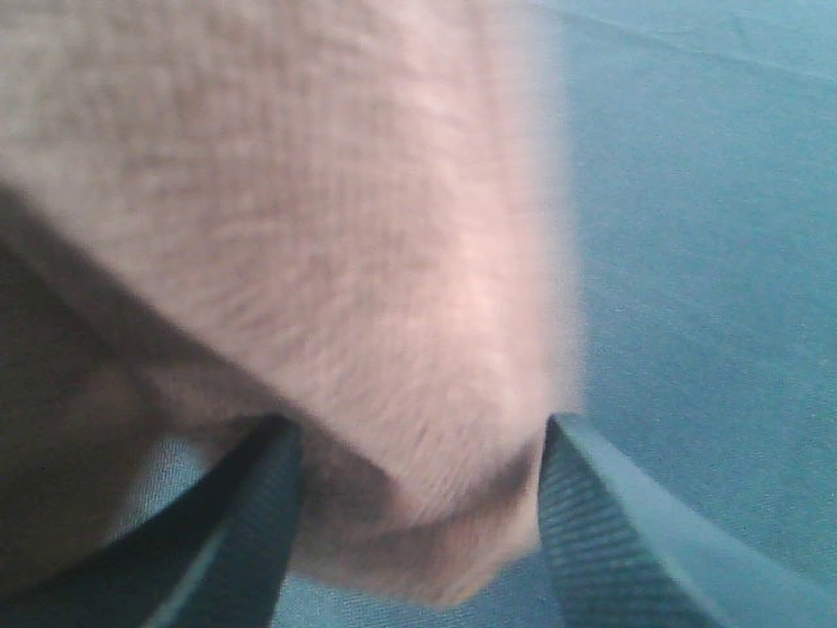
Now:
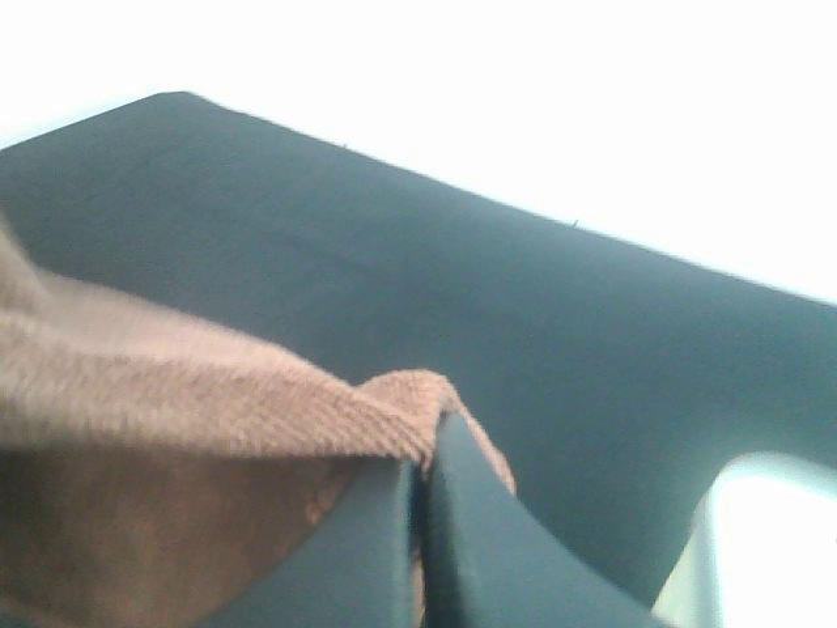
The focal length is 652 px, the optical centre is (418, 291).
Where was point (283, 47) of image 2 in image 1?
out of view
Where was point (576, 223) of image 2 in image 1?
out of view
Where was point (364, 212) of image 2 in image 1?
out of view
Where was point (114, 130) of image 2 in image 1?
out of view
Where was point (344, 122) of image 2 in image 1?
out of view
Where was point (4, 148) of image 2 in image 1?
out of view
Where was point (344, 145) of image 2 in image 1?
out of view
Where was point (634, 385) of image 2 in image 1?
out of view
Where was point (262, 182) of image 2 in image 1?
out of view
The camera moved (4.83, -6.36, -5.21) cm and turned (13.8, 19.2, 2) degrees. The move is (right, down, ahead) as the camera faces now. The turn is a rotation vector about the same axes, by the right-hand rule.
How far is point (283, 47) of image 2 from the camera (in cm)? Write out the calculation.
In image 1: out of view, so can't triangulate
Depth by eye ≈ 90.2 cm
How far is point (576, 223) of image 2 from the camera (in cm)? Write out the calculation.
In image 1: out of view, so can't triangulate
Depth by eye ≈ 91.5 cm
